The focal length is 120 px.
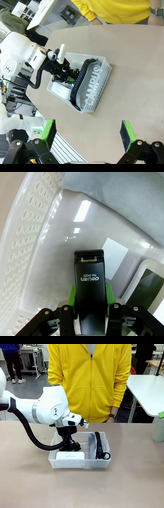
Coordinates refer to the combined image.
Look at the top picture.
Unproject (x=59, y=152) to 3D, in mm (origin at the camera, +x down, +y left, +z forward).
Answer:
(466, 149, 713)

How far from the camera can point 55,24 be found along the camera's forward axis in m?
3.207

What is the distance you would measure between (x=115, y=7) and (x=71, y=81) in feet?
1.282

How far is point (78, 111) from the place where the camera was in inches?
20.79

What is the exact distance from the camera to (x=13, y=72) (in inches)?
17.31

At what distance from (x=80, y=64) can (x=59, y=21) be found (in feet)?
10.029

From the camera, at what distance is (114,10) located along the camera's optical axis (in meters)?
0.473

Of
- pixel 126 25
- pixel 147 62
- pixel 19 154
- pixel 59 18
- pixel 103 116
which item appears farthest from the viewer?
pixel 59 18

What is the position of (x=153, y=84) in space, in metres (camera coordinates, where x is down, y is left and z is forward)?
(0.006, -0.228, 0.352)

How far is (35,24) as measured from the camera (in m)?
1.578

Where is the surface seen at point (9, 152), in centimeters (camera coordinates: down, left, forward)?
(5.5, 5.6, 7.4)

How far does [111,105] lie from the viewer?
433 mm

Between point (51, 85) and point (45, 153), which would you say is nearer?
point (45, 153)

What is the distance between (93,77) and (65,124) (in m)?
0.270

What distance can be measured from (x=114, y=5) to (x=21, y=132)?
7.106 ft

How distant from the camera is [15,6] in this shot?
11.994 ft

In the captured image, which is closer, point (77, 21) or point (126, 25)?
point (126, 25)

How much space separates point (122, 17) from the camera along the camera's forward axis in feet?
1.691

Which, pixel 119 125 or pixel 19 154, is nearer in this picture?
pixel 19 154

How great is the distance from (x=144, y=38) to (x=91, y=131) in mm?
418

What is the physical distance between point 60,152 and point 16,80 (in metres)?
1.817

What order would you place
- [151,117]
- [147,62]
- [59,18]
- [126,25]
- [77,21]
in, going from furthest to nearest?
[59,18] → [77,21] → [126,25] → [147,62] → [151,117]

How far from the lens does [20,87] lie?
6.814 feet
